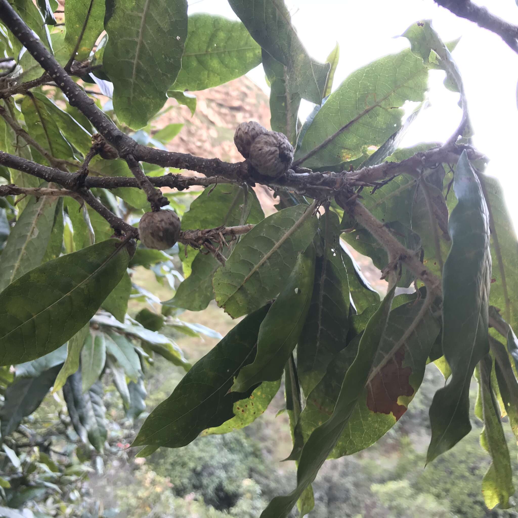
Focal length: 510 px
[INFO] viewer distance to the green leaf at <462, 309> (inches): 7.2
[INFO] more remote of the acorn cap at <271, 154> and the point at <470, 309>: acorn cap at <271, 154>
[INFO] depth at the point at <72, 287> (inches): 8.7
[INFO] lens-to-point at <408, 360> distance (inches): 8.8
